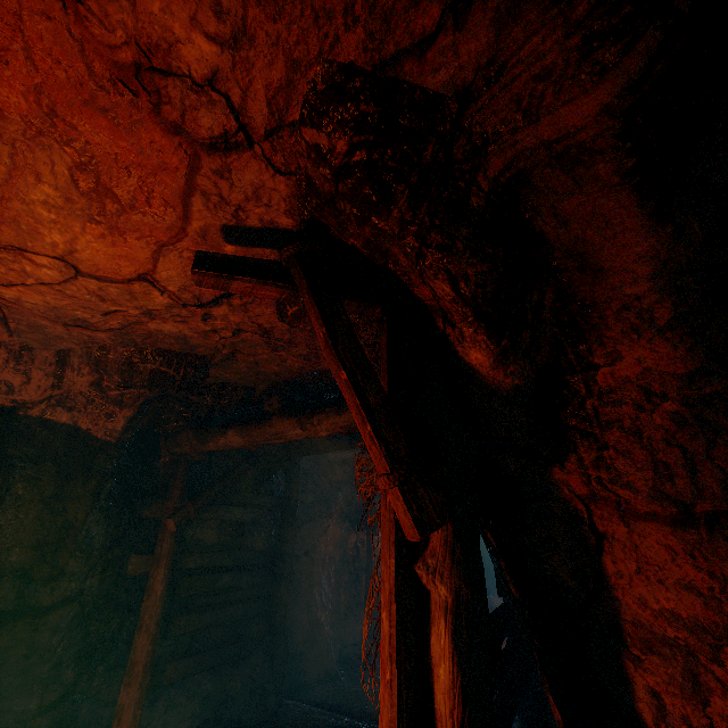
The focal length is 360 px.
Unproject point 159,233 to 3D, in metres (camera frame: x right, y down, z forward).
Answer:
(-1.41, -0.90, 2.51)

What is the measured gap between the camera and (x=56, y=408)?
4.43 m

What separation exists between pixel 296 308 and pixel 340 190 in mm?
1340

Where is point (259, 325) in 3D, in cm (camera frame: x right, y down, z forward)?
(-107, -39, 373)

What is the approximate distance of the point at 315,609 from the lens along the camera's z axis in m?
7.75

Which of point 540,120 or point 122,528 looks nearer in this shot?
point 540,120

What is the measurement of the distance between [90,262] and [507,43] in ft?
9.61

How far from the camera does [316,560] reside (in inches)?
325

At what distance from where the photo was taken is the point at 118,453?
15.6ft

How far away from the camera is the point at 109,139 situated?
1.88 metres

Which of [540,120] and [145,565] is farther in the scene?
[145,565]

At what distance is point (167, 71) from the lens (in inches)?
67.6

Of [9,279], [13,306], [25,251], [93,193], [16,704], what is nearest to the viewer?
[93,193]

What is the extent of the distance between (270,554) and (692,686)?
22.5 feet

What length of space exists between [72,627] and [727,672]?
612cm

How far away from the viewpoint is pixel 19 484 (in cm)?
413

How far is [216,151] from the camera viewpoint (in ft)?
6.61

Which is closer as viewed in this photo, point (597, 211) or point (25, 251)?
point (597, 211)

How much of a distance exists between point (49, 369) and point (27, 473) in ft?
4.00

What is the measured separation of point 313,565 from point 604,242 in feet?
27.6

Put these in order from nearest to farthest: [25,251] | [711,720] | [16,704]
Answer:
1. [711,720]
2. [25,251]
3. [16,704]

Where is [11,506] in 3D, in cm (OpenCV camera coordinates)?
(-392, 159, 405)

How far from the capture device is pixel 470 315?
2.04m
